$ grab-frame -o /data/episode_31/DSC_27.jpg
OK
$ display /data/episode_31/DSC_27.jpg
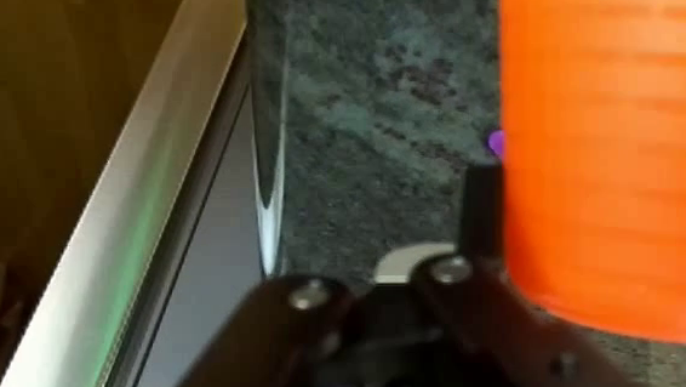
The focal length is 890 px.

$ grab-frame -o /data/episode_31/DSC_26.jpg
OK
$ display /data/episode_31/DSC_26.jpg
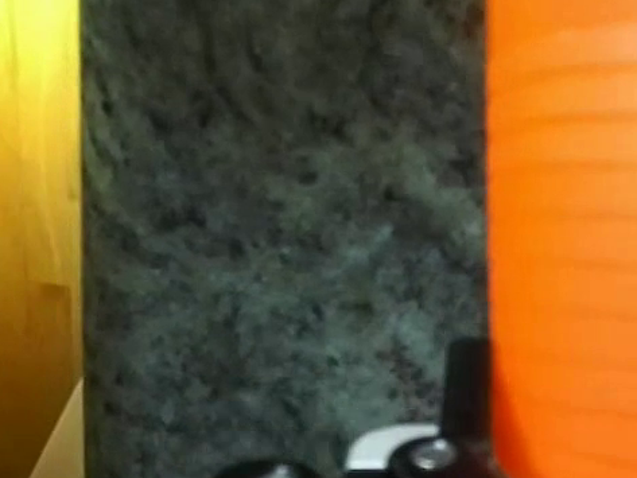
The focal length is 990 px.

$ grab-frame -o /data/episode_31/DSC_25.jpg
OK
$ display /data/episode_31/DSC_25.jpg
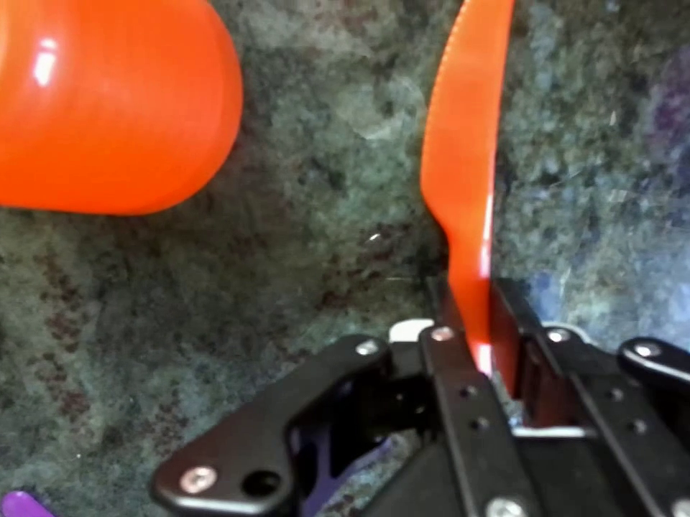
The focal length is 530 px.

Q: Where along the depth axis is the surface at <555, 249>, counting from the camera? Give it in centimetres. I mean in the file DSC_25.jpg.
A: Around 16.8 centimeters.
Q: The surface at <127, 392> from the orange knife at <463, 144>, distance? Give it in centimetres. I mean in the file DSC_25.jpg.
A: 13.6 centimeters
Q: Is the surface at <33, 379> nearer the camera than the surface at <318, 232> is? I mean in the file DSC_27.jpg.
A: No
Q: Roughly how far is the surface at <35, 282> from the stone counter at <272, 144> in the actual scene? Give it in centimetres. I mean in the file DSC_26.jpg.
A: Estimated: 118.3 centimeters.
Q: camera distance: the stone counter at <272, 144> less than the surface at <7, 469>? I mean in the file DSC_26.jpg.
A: Yes
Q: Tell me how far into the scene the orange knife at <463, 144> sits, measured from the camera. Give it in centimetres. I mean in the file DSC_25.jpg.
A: Roughly 15.3 centimeters.
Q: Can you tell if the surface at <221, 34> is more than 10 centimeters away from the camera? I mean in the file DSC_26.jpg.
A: Yes
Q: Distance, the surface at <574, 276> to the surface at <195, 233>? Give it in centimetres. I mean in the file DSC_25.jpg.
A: It's about 12.4 centimeters.
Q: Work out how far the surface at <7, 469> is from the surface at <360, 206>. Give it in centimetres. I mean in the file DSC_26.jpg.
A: The distance is about 139.6 centimeters.
